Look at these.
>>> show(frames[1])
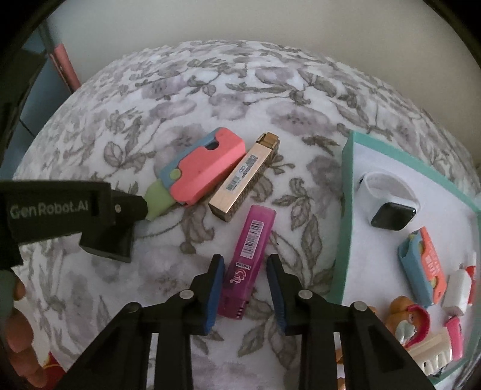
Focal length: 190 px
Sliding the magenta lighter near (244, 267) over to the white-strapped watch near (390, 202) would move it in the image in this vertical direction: up.
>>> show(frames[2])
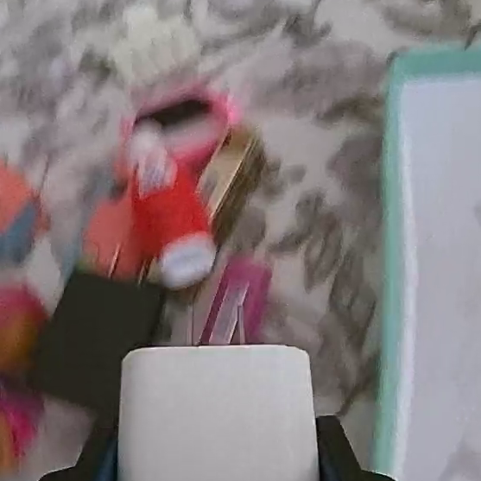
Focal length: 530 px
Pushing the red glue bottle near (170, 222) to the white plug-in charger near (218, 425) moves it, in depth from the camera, closer
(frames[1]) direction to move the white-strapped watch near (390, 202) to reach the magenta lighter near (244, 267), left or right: left
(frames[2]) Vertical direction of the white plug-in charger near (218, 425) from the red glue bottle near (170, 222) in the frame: down
